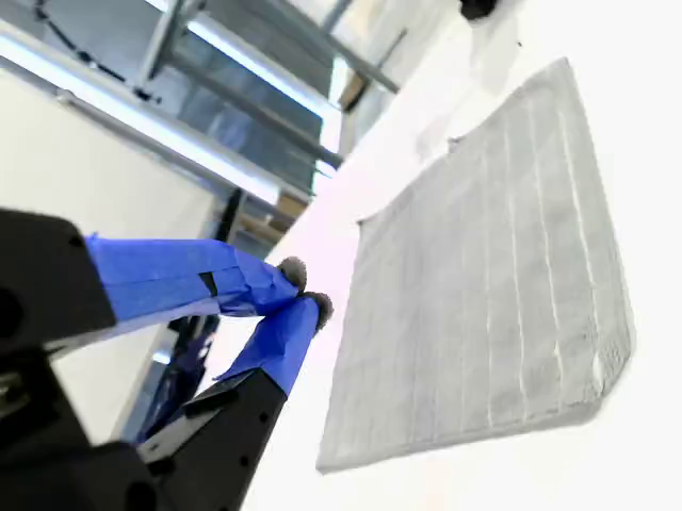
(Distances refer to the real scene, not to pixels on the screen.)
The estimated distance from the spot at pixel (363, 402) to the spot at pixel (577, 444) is 184 millimeters.
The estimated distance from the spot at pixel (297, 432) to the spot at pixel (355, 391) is 87 millimeters.
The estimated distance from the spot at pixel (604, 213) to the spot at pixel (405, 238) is 189 millimeters.
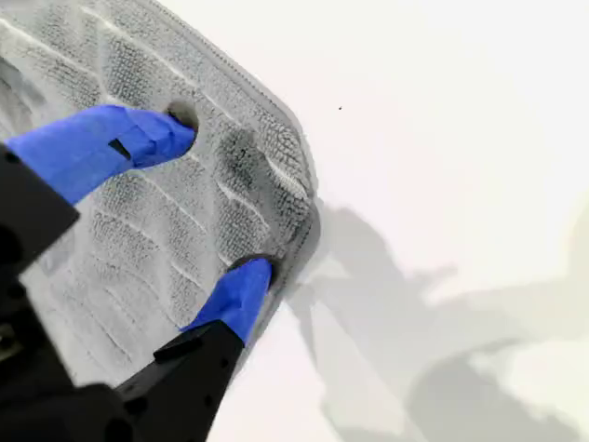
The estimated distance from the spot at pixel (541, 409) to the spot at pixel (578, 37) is 105 millimeters.
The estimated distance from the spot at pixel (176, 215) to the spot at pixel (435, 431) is 123 millimeters.
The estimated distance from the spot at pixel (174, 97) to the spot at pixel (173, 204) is 40 millimeters.
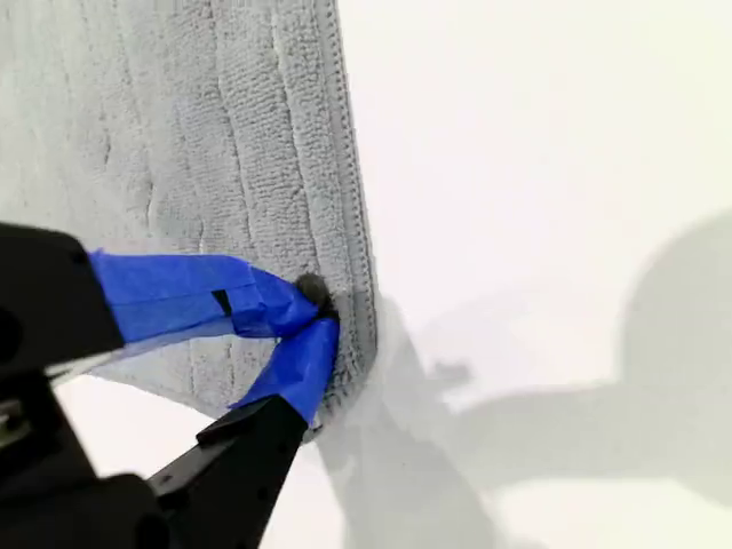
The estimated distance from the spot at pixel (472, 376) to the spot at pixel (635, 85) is 68 millimeters.
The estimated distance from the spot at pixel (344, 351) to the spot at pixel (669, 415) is 76 millimeters.
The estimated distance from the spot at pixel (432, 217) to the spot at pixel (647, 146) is 44 millimeters.
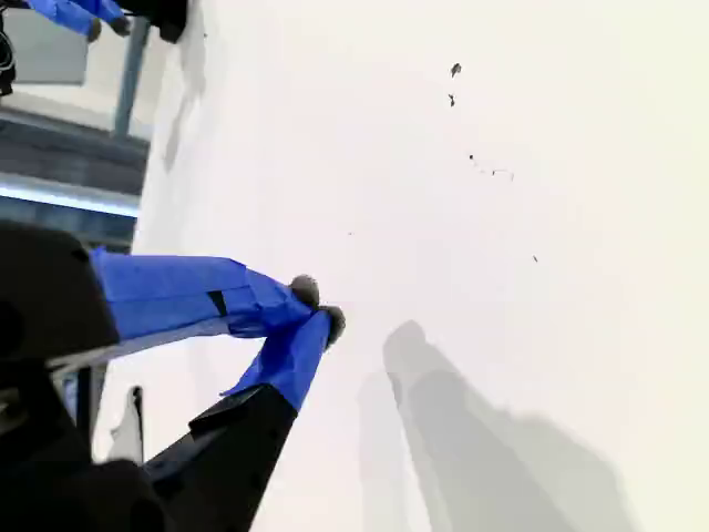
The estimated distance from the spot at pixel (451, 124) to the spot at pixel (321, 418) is 109 millimeters.
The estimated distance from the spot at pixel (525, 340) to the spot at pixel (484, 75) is 71 millimeters.
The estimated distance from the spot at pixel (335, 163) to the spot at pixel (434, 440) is 114 millimeters.
